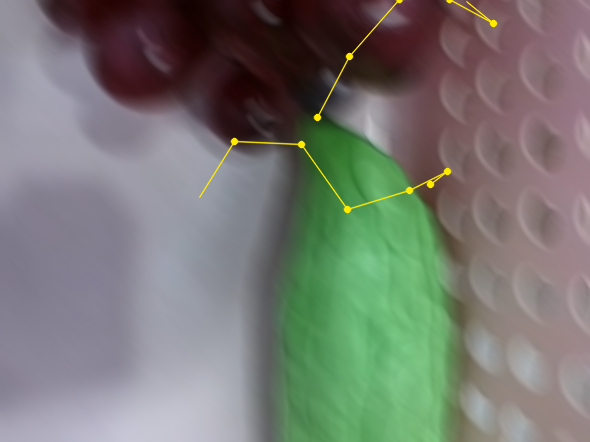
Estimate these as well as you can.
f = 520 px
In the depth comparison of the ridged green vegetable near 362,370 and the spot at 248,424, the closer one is the ridged green vegetable near 362,370.
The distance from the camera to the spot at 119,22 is 78 mm.
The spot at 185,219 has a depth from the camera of 129 mm.
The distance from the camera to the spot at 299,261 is 111 mm.
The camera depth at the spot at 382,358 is 101 mm.
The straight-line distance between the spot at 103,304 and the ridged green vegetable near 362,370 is 67 mm.
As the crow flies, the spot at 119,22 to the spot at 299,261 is 61 mm.
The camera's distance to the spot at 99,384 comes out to 124 mm.
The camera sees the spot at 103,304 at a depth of 125 mm.
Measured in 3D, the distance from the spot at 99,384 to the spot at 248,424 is 42 mm.
